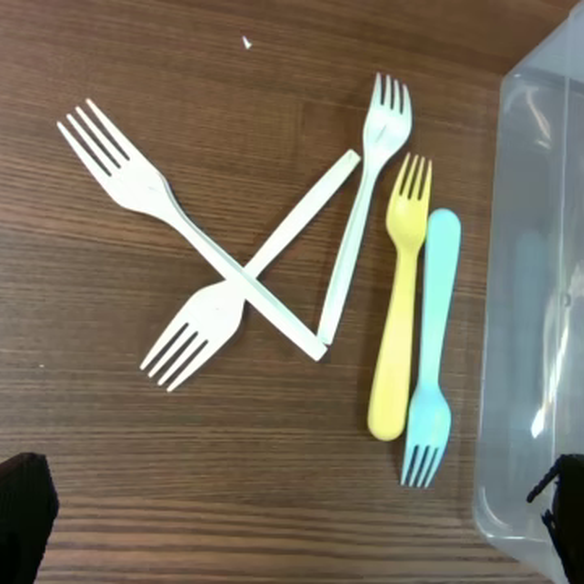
Compared with the jaws, the white utensil at (130, 179) is off to the left.
To touch the white fork at (390, 119), the robot must shift its gripper 5 centimeters right, 3 centimeters up and 24 centimeters forward.
With the gripper as reference, the light blue fork at (429, 424) sits to the right.
The left/right displacement of the yellow fork at (407, 208) relative to the tool tip is 6 centimeters right.
Depth-wise, along the approach, the light blue fork at (429, 424) lies in front of the fingers by 15 centimeters.
The gripper's remaining advance to be level with the yellow fork at (407, 208) is 22 centimeters.
